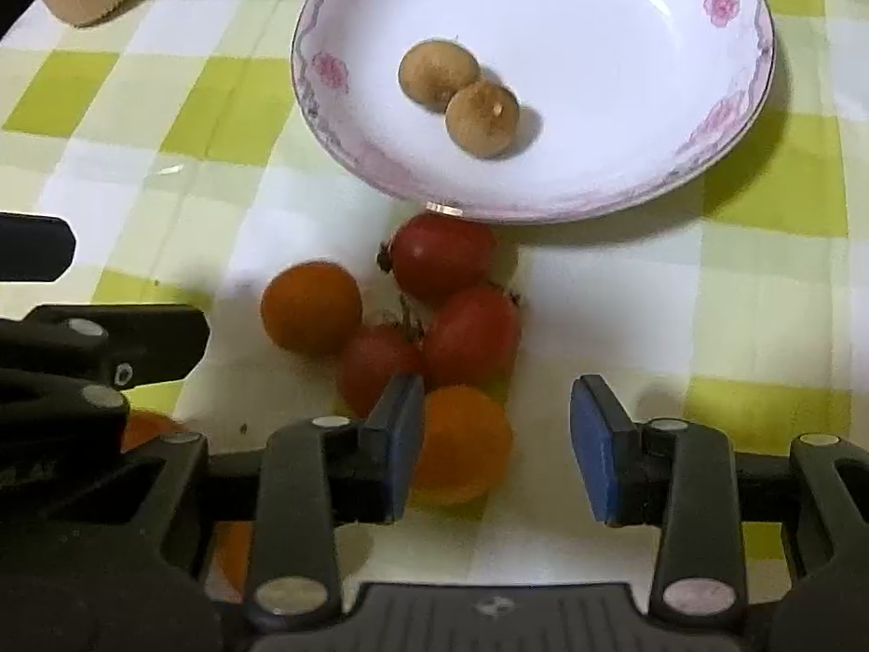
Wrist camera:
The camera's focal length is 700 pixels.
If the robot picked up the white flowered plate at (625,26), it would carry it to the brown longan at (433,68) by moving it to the left in the frame.
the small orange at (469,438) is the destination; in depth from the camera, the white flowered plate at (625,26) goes closer
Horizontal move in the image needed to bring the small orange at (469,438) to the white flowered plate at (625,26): right.
